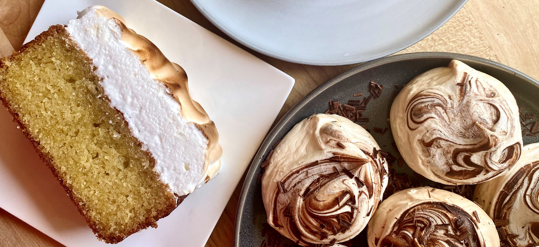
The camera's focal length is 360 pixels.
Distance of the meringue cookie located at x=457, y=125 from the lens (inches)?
Estimated at 8.5 in.
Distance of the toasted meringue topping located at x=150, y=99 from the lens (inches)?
Estimated at 8.2 in.
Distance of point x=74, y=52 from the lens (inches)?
Estimated at 8.3 in.
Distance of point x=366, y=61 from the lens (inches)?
Estimated at 9.2 in.
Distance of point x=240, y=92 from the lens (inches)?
Estimated at 9.3 in.
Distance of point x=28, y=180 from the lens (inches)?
Estimated at 9.4 in.
